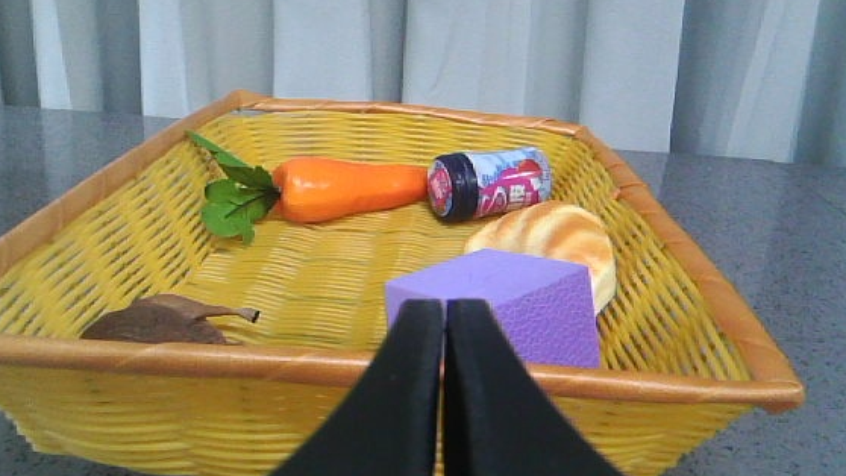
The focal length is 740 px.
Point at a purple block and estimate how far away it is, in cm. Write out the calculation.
Location: (537, 296)
Edge pixels: (387, 284), (595, 320)
Size in pixels = √((595 − 387)² + (320 − 284)²) = 211 px
Real size ≈ 8.2 cm
Distance from the camera = focal length × real size / size in pixels = 740 × 8.2 / 211 = 28.8 cm
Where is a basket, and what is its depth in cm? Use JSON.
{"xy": [217, 414], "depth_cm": 23.1}
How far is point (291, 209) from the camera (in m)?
0.478
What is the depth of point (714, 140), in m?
0.760
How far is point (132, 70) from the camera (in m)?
0.775
